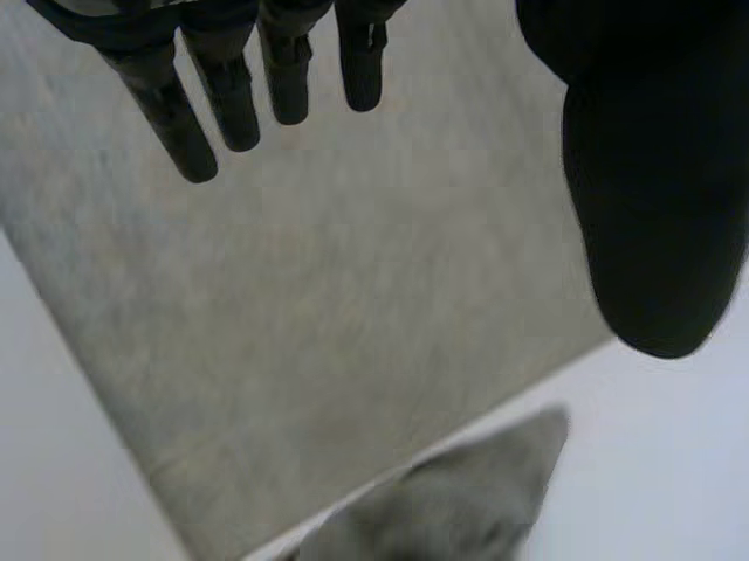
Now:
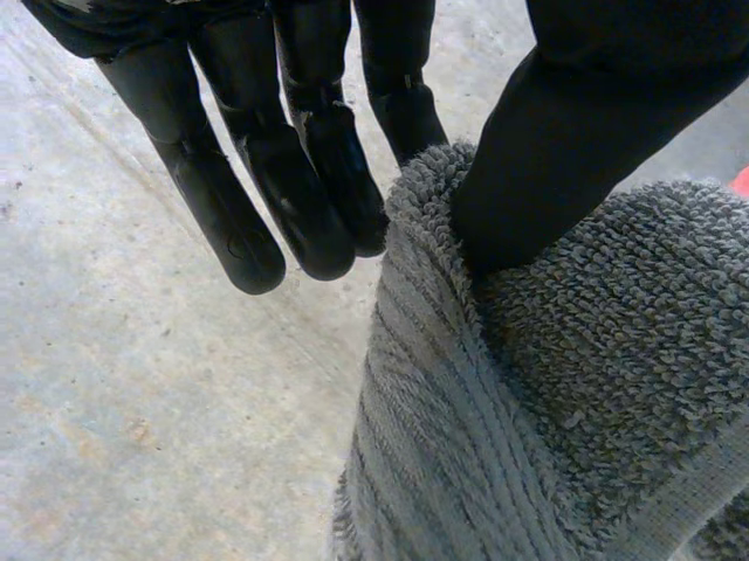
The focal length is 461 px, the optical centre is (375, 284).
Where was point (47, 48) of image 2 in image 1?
out of view
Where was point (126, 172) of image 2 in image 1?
out of view
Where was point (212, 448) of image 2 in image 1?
[363, 182]
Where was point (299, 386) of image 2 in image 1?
[475, 152]
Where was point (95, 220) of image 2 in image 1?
out of view
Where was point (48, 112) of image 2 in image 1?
out of view
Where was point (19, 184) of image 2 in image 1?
out of view
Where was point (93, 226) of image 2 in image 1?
out of view
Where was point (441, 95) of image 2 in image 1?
out of view
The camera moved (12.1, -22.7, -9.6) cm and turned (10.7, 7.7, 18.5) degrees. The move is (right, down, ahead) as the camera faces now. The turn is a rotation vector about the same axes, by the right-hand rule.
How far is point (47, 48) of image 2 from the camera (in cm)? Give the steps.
Same point in image 1: out of view, so can't triangulate
Depth ≈ 71.6 cm
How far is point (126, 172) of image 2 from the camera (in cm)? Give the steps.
Same point in image 1: out of view, so can't triangulate
Depth ≈ 70.2 cm
